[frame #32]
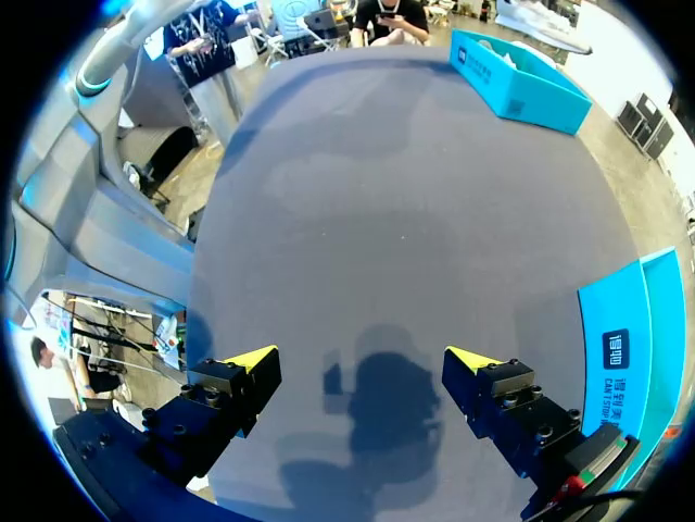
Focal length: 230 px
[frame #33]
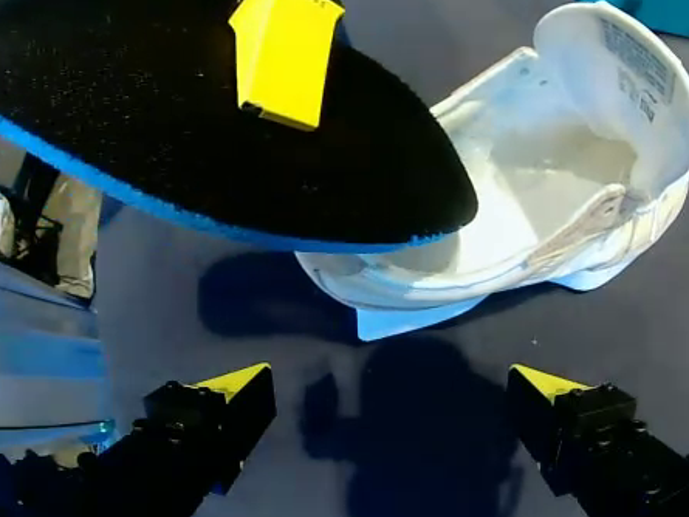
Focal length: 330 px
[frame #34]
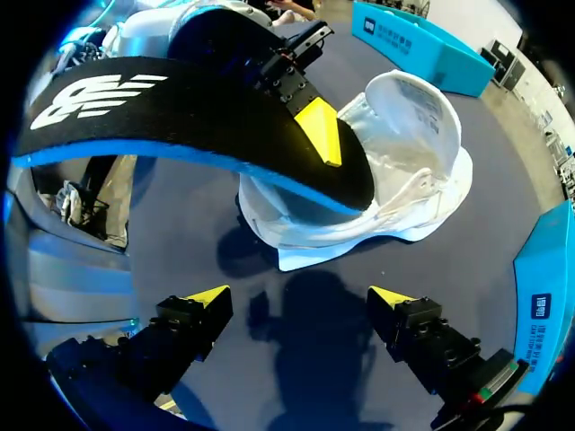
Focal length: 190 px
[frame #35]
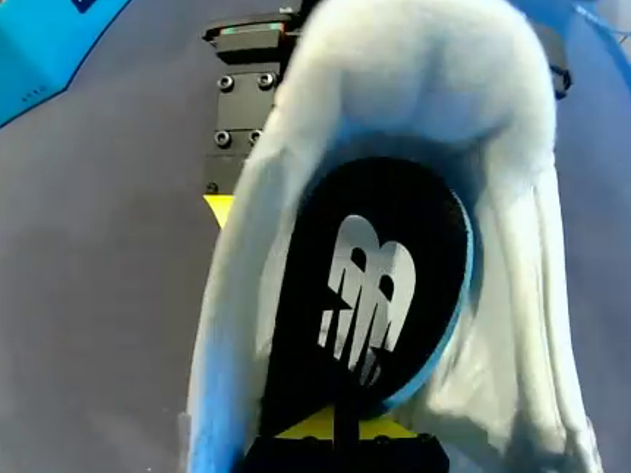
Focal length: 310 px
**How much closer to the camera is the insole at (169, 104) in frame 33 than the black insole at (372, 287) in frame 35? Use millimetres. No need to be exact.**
45 mm

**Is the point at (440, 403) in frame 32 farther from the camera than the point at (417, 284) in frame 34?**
yes

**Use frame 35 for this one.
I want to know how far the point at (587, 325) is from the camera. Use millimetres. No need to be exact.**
around 126 mm

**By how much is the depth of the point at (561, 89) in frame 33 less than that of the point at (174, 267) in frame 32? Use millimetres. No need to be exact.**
421 mm

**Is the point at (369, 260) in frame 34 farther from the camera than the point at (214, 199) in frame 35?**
yes

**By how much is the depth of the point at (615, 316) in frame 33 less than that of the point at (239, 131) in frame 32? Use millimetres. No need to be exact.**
275 mm

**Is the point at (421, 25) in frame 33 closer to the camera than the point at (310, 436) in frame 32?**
no

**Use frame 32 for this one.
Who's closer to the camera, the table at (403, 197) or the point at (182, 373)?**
the table at (403, 197)

